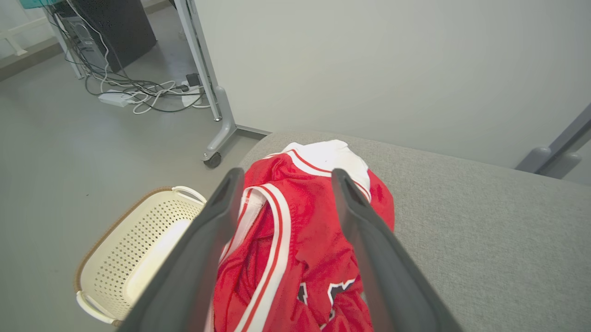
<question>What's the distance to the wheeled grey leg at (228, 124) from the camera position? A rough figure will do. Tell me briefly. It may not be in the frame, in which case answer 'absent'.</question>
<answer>Measured from the camera, the wheeled grey leg at (228, 124) is 953 mm away.</answer>
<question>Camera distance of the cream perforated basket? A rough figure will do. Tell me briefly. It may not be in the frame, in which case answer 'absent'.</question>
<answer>The cream perforated basket sits 584 mm from the camera.</answer>
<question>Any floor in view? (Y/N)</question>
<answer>Y</answer>
